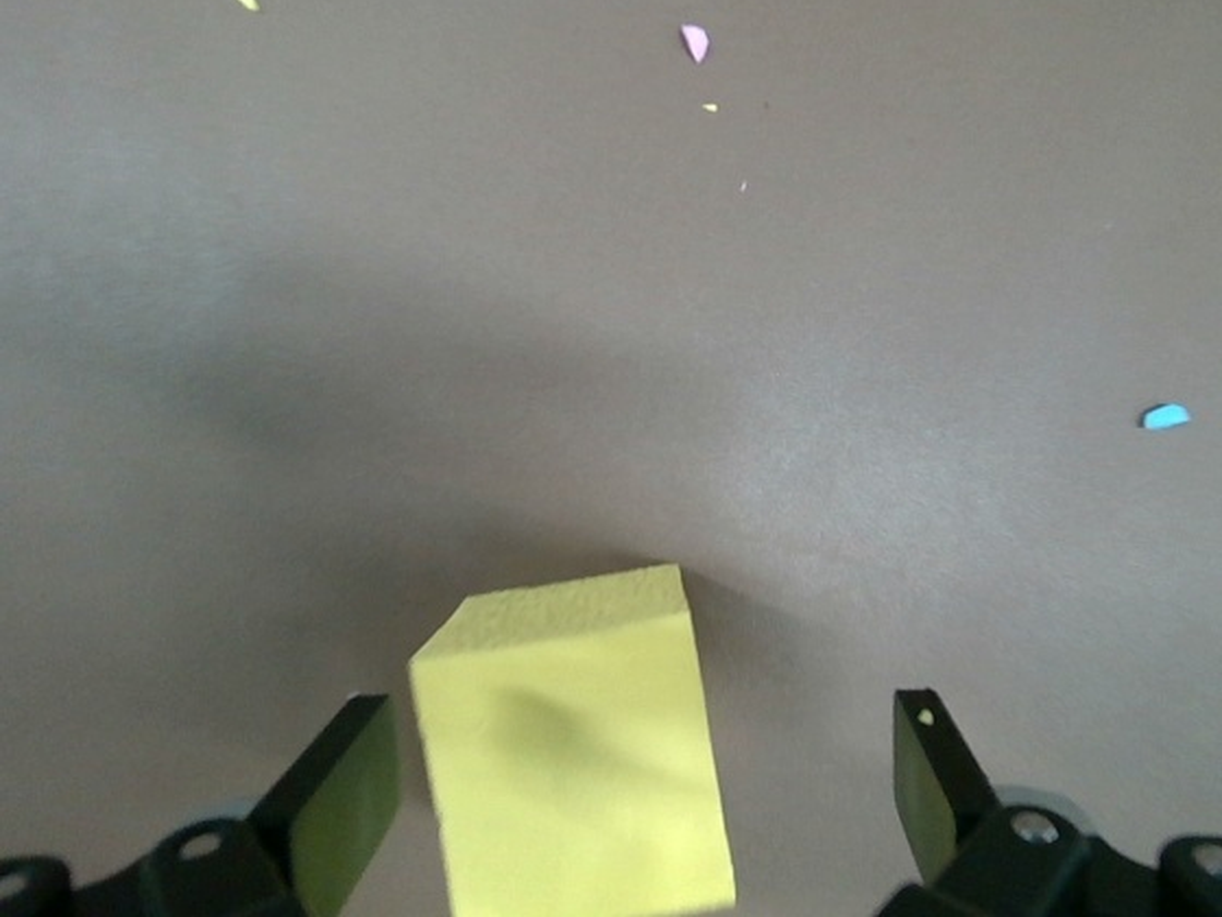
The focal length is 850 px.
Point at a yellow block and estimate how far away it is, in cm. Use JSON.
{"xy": [559, 693], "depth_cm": 17.6}
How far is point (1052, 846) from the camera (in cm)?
9.9
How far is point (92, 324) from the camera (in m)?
0.23
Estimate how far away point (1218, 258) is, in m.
0.25
